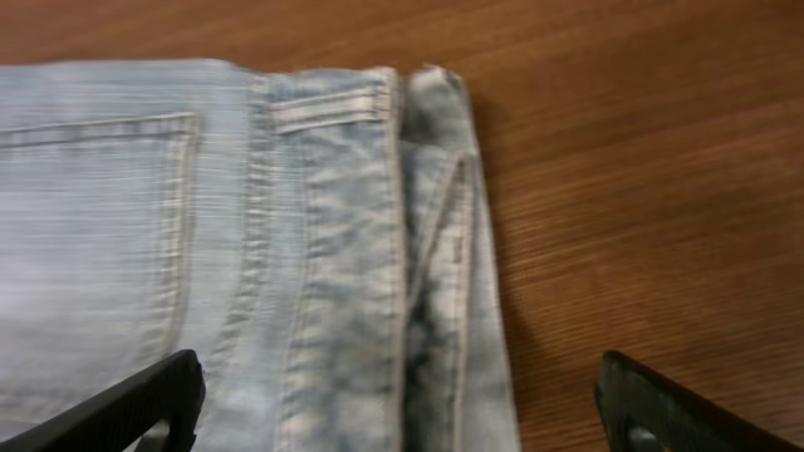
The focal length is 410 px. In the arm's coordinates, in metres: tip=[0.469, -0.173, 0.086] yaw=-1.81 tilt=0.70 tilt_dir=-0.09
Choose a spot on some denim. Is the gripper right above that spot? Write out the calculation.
Denim: at (244, 207)
Going straight down, the gripper lands at: (426, 348)
Gap right in the picture ≈ -0.092 m
Gap up in the picture ≈ 0.068 m
Picture right, in the arm's axes = (cos(yaw), sin(yaw)) = (cos(-1.81), sin(-1.81)) = (-0.237, -0.972)
Picture up, in the arm's axes = (-sin(yaw), cos(yaw)) = (0.972, -0.237)
Move = gap right × picture right + gap up × picture up = -0.092 × (-0.237, -0.972) + 0.068 × (0.972, -0.237) = (0.088, 0.073) m
Target = tip + move = (0.469, -0.173) + (0.088, 0.073) = (0.557, -0.100) m
Length of the move = √(0.088² + 0.073²) = 0.114 m
Lined up (within 0.02 m)? 0.114 ≥ 0.02, so no
